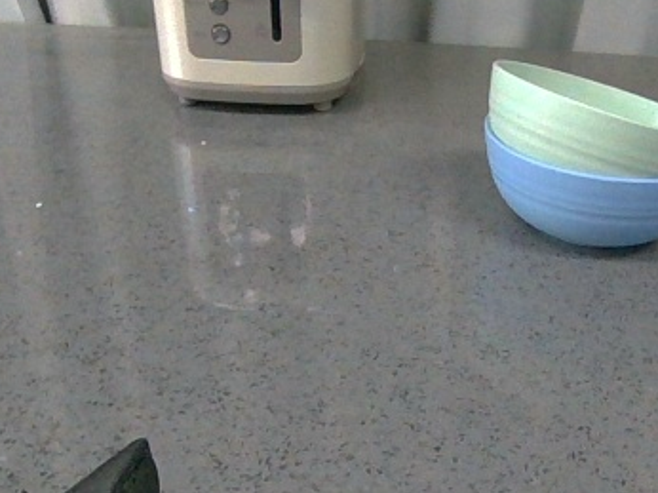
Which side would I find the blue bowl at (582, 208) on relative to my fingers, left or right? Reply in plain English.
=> From the hand's current position, the blue bowl at (582, 208) is to the right.
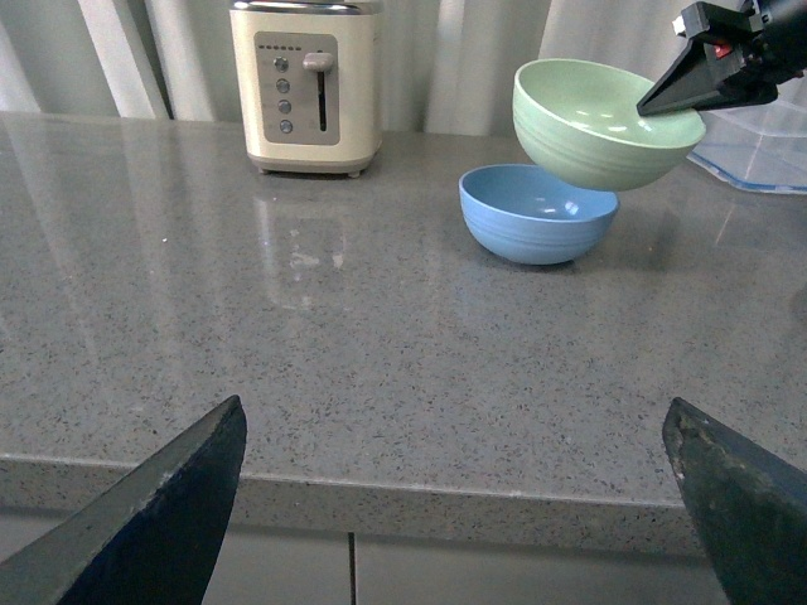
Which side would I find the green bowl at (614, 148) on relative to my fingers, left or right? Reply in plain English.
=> From the hand's current position, the green bowl at (614, 148) is to the right.
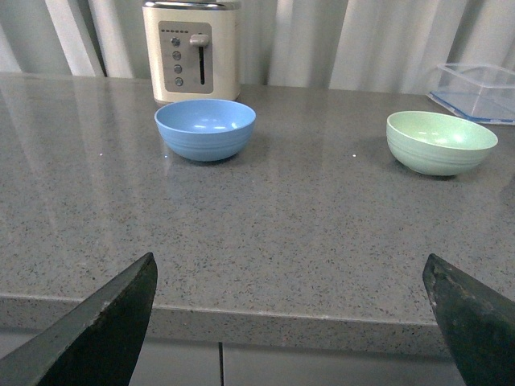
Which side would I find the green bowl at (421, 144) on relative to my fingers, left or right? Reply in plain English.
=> From the hand's current position, the green bowl at (421, 144) is to the right.
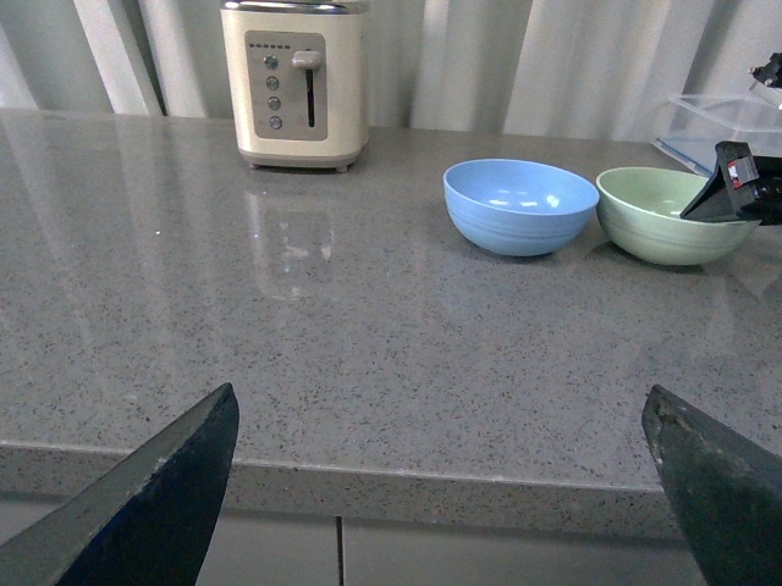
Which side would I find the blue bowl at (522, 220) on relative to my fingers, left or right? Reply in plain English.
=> From the hand's current position, the blue bowl at (522, 220) is to the right.
